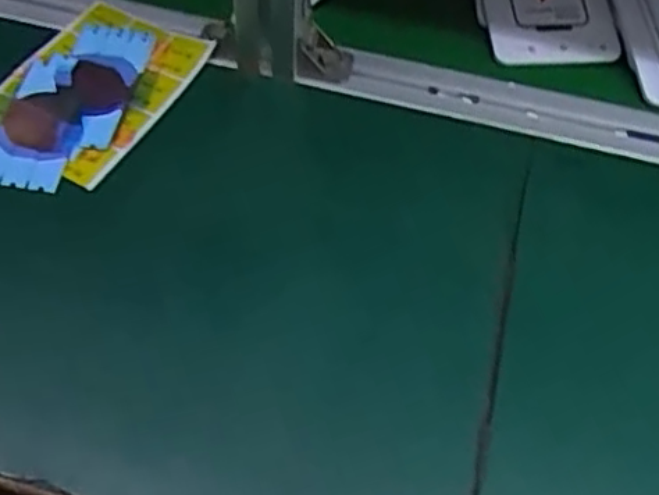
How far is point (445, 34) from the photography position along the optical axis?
0.591 m

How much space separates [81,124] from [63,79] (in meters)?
0.039

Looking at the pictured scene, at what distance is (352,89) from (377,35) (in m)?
0.089

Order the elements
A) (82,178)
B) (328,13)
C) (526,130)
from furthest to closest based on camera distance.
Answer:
1. (328,13)
2. (526,130)
3. (82,178)

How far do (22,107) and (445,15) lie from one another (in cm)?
30.6

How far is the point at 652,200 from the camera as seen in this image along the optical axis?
497 millimetres

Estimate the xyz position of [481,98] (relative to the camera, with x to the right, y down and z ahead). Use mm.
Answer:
(99, -97, 524)

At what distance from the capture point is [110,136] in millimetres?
486

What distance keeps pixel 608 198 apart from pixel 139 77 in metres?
0.302

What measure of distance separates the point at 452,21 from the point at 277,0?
0.171 metres

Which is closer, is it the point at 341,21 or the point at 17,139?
the point at 17,139

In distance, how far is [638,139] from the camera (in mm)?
516

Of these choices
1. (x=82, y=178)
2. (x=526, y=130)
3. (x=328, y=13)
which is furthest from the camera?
(x=328, y=13)

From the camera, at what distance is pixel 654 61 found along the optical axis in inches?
20.81

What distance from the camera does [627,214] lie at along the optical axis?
492mm

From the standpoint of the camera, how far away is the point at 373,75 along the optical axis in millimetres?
529

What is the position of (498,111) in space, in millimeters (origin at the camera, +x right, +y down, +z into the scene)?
(109, -88, 520)

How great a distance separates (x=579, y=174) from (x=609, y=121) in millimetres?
48

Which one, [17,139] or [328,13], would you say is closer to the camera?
[17,139]

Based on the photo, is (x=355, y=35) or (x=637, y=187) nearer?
(x=637, y=187)

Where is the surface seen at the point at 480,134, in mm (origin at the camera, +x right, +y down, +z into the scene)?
(94, -71, 501)

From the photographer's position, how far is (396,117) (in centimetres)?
52.0

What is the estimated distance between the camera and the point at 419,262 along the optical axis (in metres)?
0.504
